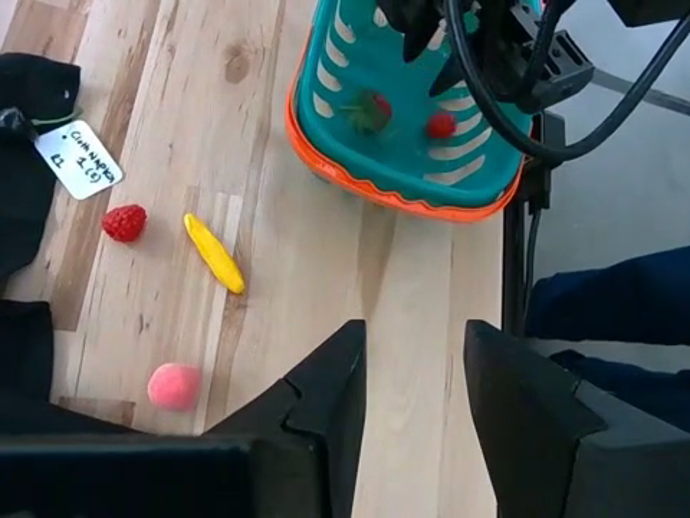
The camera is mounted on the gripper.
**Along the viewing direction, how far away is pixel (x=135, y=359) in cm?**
31.9

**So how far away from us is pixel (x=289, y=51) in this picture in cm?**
40.2

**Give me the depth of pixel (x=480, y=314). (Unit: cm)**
39.2

